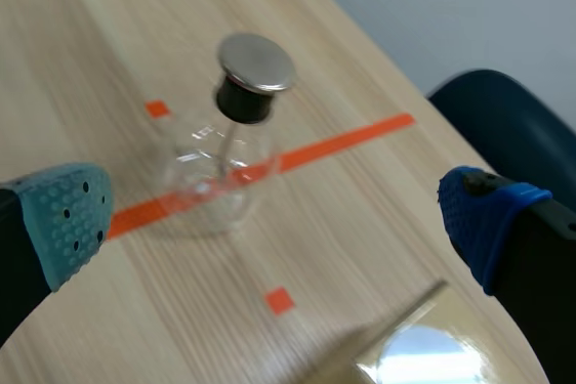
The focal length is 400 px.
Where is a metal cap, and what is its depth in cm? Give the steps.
Position in the image: (253, 61)
Opposite edges: (221, 46), (293, 82)
Size in pixels = sqrt((293 - 221)**2 + (82 - 46)**2) = 80 px
True size ~ 5.0 cm
Distance from the camera = focal length * true size / size in pixels = 400 * 5.0 / 80 = 25.0 cm
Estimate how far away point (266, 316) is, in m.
0.313
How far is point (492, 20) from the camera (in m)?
1.072
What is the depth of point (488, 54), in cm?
115.1
